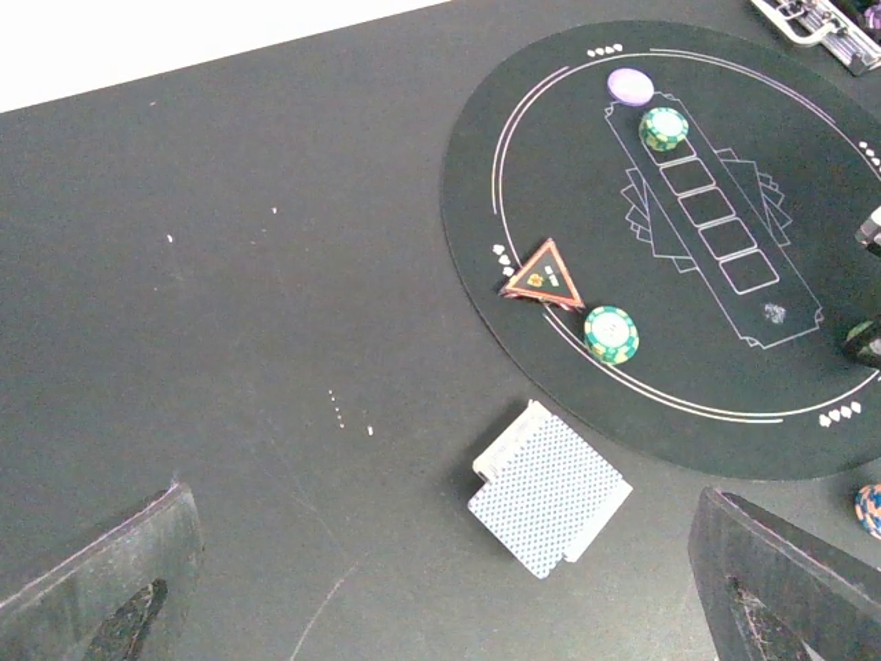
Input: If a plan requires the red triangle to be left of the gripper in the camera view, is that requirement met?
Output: no
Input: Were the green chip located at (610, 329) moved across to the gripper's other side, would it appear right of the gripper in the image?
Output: no
